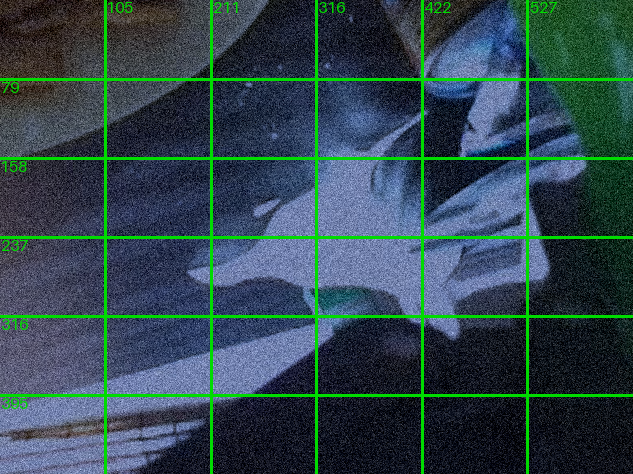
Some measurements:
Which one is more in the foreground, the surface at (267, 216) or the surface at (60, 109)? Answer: surface at (60, 109)
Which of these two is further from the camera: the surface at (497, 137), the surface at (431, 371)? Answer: surface at (497, 137)
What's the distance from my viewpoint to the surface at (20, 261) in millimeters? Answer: 572
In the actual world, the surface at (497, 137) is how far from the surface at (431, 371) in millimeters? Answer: 331
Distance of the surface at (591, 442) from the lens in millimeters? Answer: 97
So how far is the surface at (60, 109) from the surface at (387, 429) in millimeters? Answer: 208
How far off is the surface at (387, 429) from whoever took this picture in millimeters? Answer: 111
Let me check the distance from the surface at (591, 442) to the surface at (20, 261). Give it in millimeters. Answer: 501
